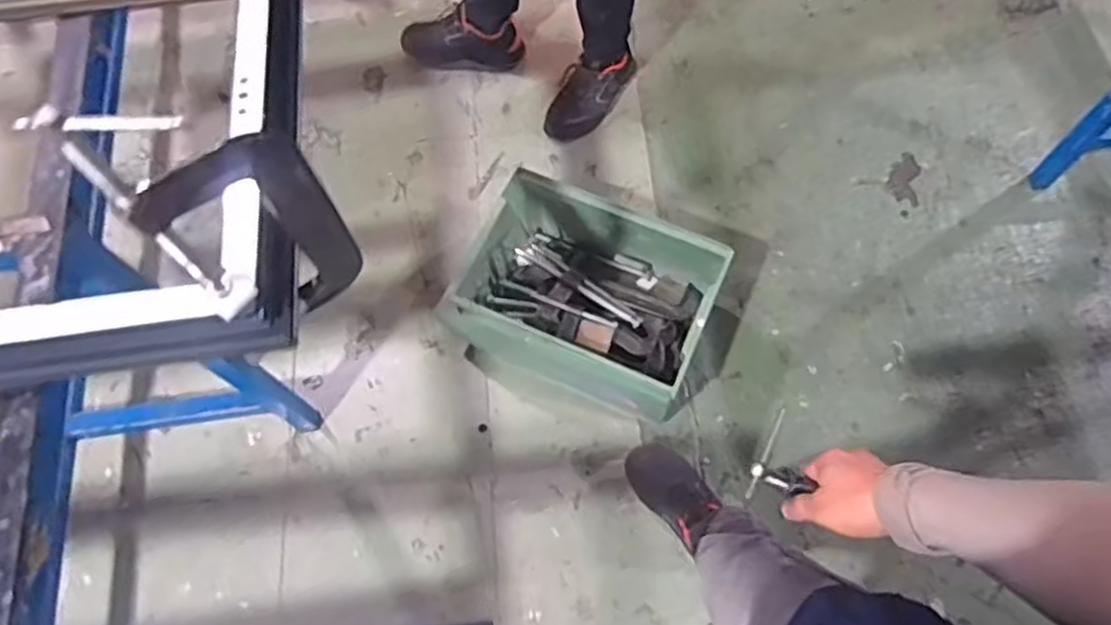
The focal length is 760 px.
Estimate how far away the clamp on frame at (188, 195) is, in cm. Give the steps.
Edge pixels: (14, 124), (360, 270)
Physical size ≈ 31.7 cm
Apparent size = √((360 − 14)² + (270 − 124)²) = 376 px
Depth = focal length × physical size ÷ apparent size = 760 × 31.7 ÷ 376 = 64.1 cm
